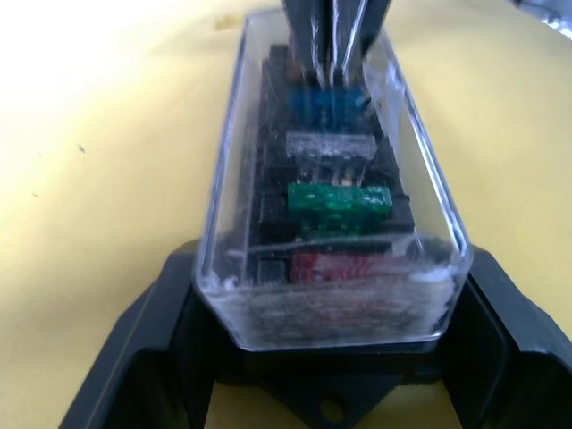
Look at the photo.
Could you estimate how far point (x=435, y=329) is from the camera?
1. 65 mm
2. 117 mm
1
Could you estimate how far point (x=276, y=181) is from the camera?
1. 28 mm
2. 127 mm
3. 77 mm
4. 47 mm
3
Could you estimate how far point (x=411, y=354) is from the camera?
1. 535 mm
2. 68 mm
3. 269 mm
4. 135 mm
2
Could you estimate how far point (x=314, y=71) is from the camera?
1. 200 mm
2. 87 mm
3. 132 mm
2
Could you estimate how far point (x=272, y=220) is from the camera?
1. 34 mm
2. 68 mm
2
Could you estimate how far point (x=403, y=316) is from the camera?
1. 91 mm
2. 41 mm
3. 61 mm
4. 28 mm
3
